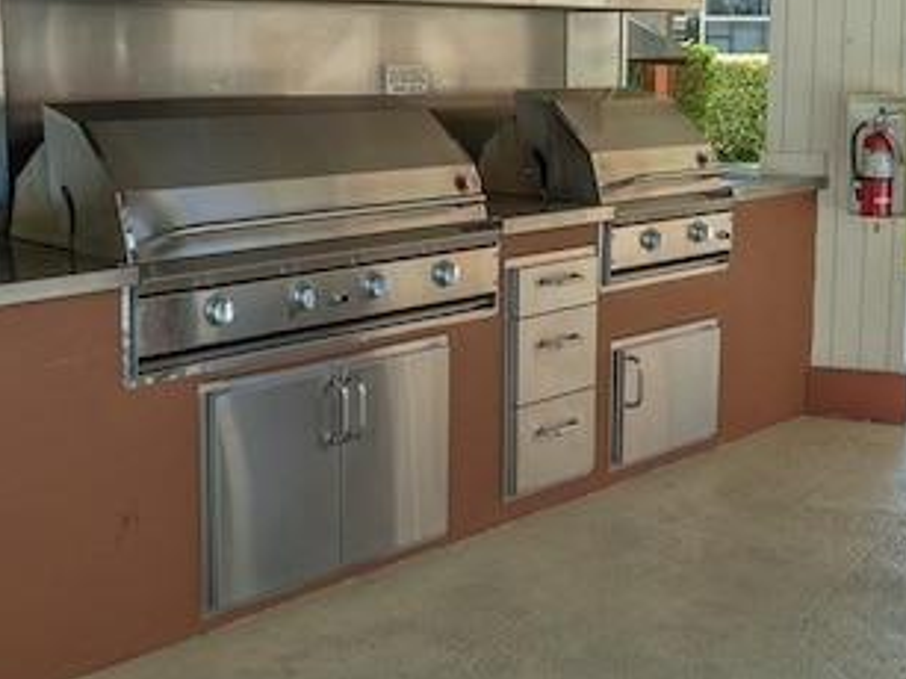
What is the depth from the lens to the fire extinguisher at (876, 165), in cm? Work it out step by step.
Edges: (880, 112), (879, 219)
True size parallel to the image plane: about 39.1 cm
Size in the image = sqrt((880 - 879)^2 + (219 - 112)^2) = 107 px
Focal length: about 1300 px
Distance from the camera = focal length * true size / size in the image = 1300 * 39.1 / 107 = 475.0 cm
